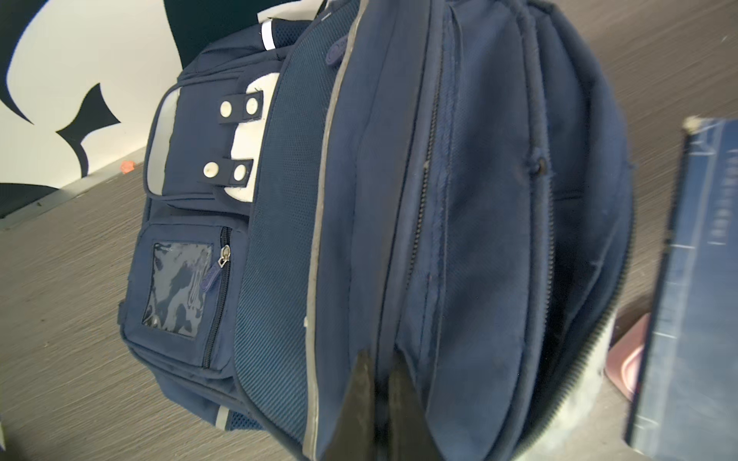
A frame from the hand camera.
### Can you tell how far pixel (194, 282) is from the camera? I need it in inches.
about 10.3 in

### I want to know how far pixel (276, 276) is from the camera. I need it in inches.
about 6.7 in

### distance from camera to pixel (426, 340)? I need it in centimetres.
about 8.7 cm

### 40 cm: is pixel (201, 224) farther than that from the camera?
no

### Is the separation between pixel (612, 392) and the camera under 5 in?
no

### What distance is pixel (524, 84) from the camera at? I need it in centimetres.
about 9.6 cm

